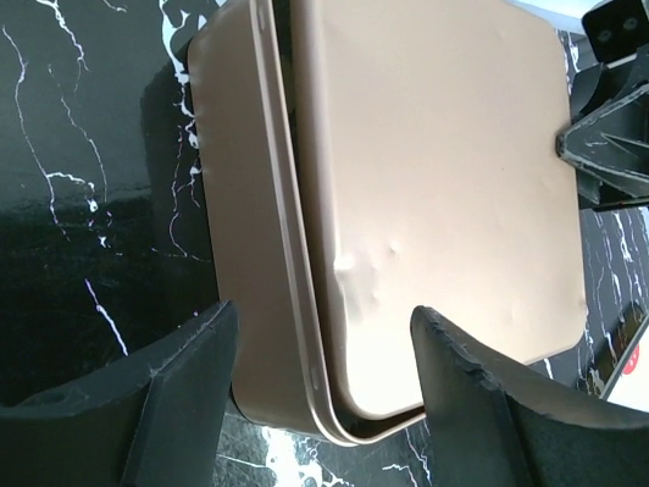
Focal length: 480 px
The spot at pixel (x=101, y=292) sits 17.3 cm from the camera.
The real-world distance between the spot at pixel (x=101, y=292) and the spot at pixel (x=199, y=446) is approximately 8.8 cm.
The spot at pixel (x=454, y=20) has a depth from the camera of 21.7 cm.
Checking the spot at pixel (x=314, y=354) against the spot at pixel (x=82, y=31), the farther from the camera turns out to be the spot at pixel (x=82, y=31).
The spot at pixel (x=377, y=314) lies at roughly 17.2 cm from the camera.
